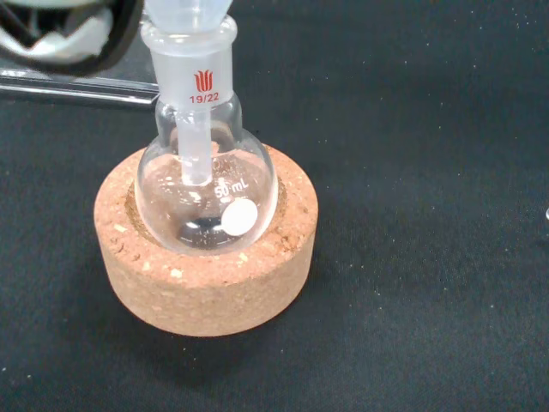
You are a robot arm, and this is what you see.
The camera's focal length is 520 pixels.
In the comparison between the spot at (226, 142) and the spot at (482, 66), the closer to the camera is the spot at (226, 142).
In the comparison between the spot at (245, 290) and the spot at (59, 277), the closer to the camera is the spot at (245, 290).
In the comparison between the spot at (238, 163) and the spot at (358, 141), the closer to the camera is the spot at (238, 163).
